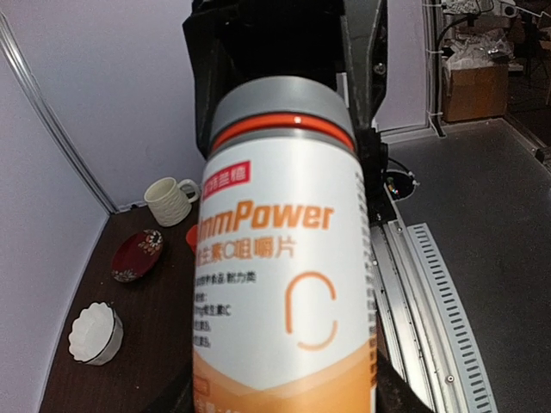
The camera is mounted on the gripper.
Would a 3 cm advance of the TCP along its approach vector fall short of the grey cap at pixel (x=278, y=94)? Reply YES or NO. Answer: NO
